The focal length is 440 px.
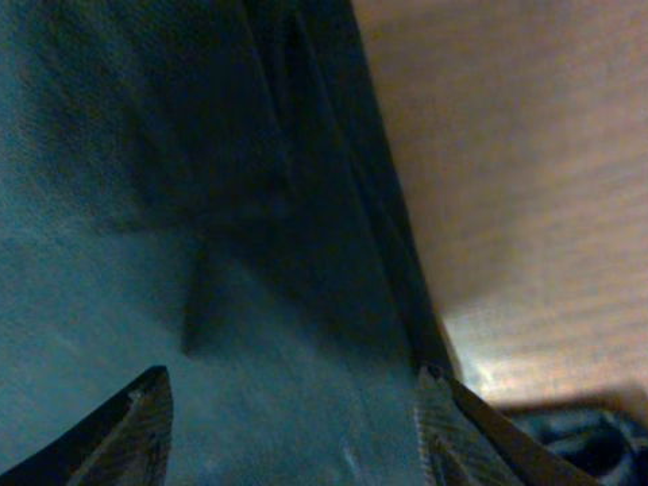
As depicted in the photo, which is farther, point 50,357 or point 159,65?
point 50,357

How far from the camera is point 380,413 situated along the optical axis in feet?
0.38

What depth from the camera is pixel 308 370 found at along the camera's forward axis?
0.11 m

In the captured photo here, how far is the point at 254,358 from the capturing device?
0.365 feet

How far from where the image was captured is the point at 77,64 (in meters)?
0.09

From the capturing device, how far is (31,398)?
11.9cm

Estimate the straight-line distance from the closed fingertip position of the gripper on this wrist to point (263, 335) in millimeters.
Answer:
20

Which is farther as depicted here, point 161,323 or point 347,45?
point 161,323

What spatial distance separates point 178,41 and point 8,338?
0.302 feet

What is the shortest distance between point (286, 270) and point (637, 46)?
82 mm

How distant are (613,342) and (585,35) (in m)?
0.07

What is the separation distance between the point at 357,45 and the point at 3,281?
0.343 ft

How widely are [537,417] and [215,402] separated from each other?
0.08 metres

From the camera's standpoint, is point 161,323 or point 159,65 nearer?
point 159,65

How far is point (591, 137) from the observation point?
9.2 cm

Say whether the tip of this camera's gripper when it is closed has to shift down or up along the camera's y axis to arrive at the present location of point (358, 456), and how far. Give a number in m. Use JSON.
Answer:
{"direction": "down", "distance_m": 0.024}

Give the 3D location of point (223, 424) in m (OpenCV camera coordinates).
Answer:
(-0.028, 0.050, 0.119)

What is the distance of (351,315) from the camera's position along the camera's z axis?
105 mm

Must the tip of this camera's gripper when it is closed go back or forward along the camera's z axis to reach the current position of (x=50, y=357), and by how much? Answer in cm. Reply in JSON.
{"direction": "forward", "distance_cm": 2.0}

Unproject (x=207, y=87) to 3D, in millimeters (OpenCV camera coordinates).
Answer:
(-24, -32, 89)

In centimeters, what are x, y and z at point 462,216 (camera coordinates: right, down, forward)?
(3.0, -0.6, 9.8)

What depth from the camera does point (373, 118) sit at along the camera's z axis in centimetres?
9.1

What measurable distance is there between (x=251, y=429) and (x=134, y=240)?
0.06 metres

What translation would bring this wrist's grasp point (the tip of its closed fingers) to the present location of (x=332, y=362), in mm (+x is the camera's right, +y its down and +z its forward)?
(9, -4, 16)

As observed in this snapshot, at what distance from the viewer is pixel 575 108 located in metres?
0.09
